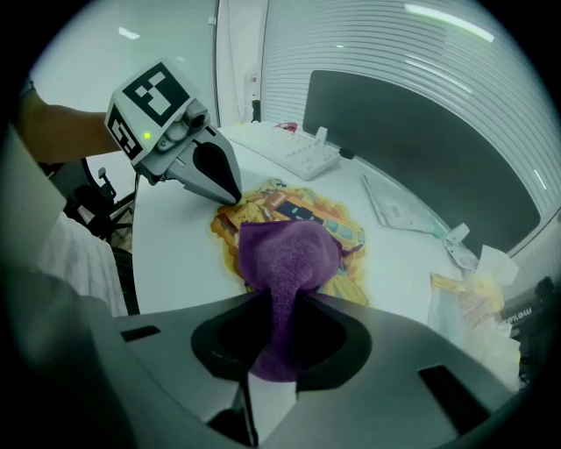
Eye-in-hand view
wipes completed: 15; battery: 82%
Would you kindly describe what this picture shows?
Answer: A wide-angle view shows a gripper holding a purple cloth above a colorful yellow item on a white desk, with another gripper, a white keyboard and a dark monitor nearby.
Find the depth of the point at (x=362, y=128).
Answer: about 309mm
Distance of the purple cloth at (x=288, y=255) from the lens?
Answer: about 119mm
depth from camera for the point at (x=233, y=262)
Answer: about 145mm
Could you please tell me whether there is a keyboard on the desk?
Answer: Yes, there is a white keyboard on the desk.
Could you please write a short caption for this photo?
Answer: A gripper holds a purple cloth over a white desk.
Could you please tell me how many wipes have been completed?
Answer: 15 wipes have been completed.
